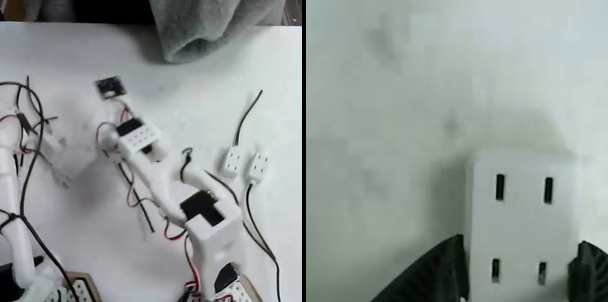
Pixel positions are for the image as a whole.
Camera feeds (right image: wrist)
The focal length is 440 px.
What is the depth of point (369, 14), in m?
0.152
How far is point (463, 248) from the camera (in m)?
0.128
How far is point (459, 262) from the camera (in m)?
0.123
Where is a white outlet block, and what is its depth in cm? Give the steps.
Position in the image: (521, 230)
Endpoints: (463, 241), (578, 238)
Size in pixels = sqrt((578 - 463)^2 + (241 - 238)^2) = 115 px
True size ≈ 3.2 cm
Distance = focal length * true size / size in pixels = 440 * 3.2 / 115 = 12.2 cm
